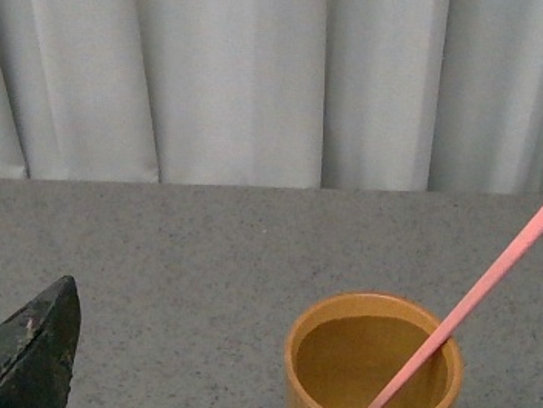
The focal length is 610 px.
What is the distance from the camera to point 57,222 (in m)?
0.59

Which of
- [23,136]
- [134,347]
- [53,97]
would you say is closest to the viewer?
[134,347]

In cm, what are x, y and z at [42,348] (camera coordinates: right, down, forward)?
(-3.2, 2.0, 8.6)

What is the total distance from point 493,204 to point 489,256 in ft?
0.29

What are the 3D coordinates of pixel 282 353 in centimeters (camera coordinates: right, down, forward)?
(0.8, 10.9, 46.1)

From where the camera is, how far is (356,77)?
603 mm

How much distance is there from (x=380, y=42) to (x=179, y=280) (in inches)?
11.25

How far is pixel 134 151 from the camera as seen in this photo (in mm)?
623

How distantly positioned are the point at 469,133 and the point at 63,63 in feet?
1.36

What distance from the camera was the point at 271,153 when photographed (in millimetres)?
616

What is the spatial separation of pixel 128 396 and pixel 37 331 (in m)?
0.37

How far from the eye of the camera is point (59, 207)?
0.60 m

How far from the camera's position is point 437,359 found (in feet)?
1.00

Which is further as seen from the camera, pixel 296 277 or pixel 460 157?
pixel 460 157

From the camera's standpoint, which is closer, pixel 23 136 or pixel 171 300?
pixel 171 300

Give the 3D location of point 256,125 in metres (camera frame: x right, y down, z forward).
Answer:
(-0.015, -0.077, 0.597)

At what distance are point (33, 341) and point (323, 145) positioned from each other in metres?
0.58

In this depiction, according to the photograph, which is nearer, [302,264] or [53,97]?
[302,264]

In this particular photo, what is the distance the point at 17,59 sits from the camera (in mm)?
585

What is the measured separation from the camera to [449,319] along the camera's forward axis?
29.1 cm

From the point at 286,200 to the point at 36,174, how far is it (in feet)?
0.90

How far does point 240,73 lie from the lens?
0.57 metres

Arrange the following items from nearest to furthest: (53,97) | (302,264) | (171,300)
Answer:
(171,300)
(302,264)
(53,97)
